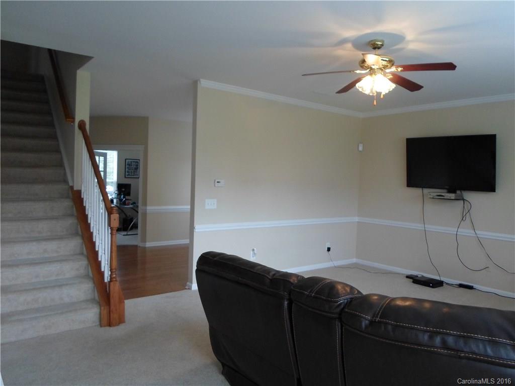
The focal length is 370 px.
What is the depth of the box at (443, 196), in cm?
542.0
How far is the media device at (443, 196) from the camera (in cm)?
542.0
